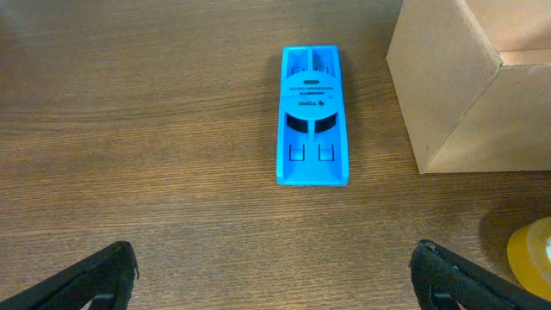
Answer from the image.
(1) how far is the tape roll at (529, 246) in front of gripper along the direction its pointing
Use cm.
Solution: 5.1
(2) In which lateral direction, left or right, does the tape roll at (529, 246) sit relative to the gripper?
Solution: right
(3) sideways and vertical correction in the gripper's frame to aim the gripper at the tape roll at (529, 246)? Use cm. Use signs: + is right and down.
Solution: (14.8, 4.6)
